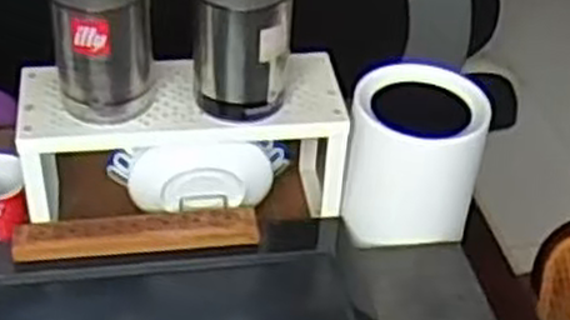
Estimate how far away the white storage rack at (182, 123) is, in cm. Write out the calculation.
Opposite edges: (15, 140), (348, 135)
Physical span: about 34.0 cm
Apparent span = sqrt((348 - 15)^2 + (140 - 135)^2) = 333 px
Focal length: about 930 px
Distance = focal length * physical span / apparent span = 930 * 34.0 / 333 = 95.0 cm
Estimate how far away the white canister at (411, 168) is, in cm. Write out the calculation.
Opposite edges: (416, 62), (416, 246)
Physical span: about 18.8 cm
Apparent span = 246 - 62 = 184 px
Distance = focal length * physical span / apparent span = 930 * 18.8 / 184 = 95.0 cm
